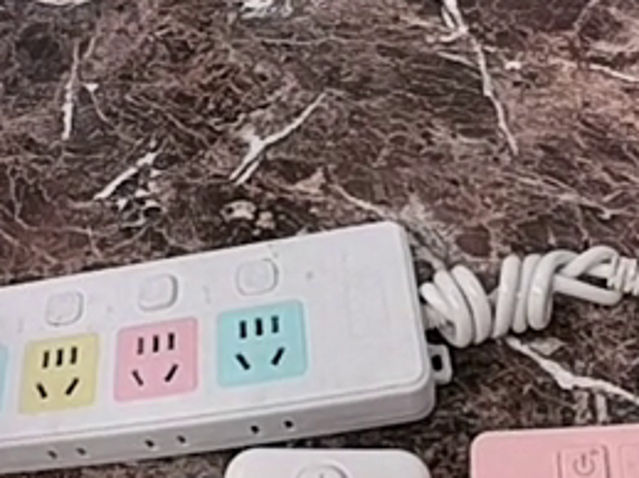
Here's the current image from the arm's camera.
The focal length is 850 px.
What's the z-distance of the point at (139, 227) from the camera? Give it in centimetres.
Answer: 40.3 centimetres
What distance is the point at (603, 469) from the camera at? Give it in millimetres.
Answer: 207 millimetres
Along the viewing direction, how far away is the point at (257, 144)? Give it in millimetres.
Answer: 424 millimetres
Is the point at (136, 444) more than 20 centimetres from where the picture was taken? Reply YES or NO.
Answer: YES
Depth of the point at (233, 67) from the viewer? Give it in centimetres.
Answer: 46.4 centimetres
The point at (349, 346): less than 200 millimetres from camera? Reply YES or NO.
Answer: NO
